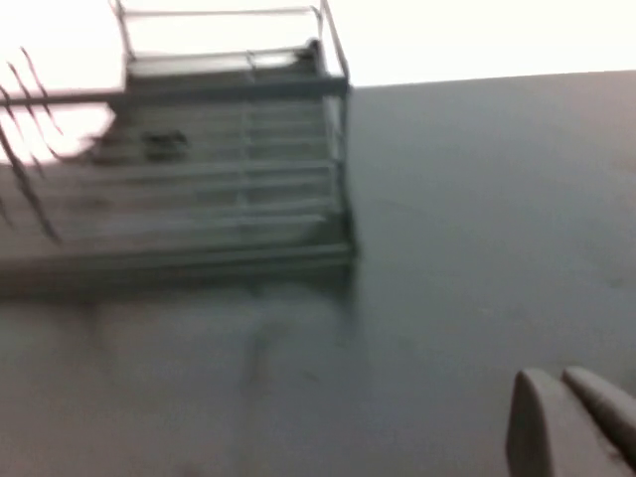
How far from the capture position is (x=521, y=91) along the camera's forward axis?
542mm

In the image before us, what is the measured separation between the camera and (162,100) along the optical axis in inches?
13.72

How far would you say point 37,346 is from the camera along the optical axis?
0.351 m

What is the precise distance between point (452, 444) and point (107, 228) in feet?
0.881

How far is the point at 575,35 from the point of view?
628 mm

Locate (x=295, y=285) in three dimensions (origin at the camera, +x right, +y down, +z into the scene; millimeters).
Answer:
(-13, 22, 383)

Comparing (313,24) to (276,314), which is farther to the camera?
(313,24)

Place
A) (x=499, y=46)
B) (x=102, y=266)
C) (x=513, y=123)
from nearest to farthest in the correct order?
1. (x=102, y=266)
2. (x=513, y=123)
3. (x=499, y=46)

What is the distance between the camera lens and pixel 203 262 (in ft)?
1.306

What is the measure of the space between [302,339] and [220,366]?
5.0 cm

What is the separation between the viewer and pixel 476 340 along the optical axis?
34.9 centimetres

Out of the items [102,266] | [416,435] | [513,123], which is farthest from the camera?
[513,123]

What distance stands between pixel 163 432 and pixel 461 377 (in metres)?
0.164

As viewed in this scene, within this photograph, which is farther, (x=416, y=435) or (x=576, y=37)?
(x=576, y=37)

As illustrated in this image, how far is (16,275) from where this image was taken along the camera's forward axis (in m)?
0.391

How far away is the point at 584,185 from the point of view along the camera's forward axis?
0.434 metres

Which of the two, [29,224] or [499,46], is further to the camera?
[499,46]

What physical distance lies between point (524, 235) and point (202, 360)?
222 mm

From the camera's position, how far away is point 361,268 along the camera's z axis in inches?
15.27

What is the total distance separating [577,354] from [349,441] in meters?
0.137

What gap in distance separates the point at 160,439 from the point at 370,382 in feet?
0.381

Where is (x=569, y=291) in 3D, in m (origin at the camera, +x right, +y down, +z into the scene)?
(0.153, 0.024, 0.366)

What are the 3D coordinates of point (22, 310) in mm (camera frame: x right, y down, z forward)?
(-179, 36, 371)
